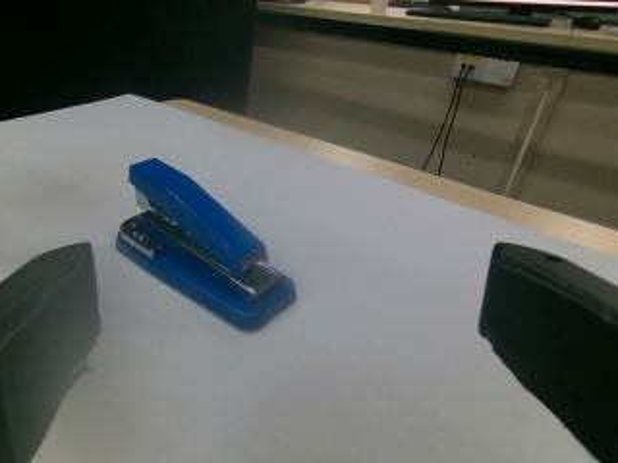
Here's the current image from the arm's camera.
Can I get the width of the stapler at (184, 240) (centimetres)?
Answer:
5.8
